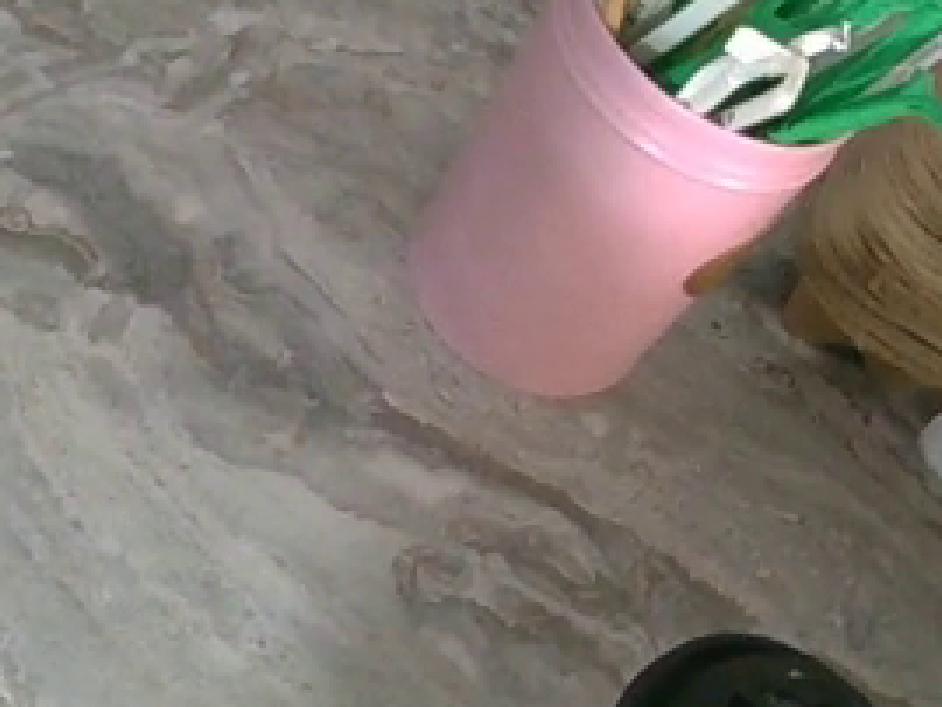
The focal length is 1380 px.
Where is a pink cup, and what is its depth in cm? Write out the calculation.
Pixel: (593, 208)
Edge pixels: (479, 128), (699, 289)
Apparent size = √((699 - 479)² + (289 - 128)²) = 273 px
Real size ≈ 9.4 cm
Distance = focal length · real size / apparent size = 1380 · 9.4 / 273 = 47.5 cm
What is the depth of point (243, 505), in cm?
46.8
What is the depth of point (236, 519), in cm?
46.5
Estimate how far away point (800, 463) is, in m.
0.550
